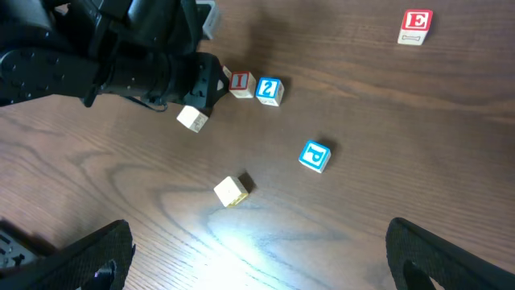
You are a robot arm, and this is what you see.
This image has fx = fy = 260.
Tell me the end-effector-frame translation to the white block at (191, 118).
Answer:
Left by 9.8 centimetres; down by 5.8 centimetres; forward by 30.6 centimetres.
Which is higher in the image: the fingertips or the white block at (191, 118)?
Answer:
The white block at (191, 118).
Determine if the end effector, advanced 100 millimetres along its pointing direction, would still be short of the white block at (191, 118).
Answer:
Yep.
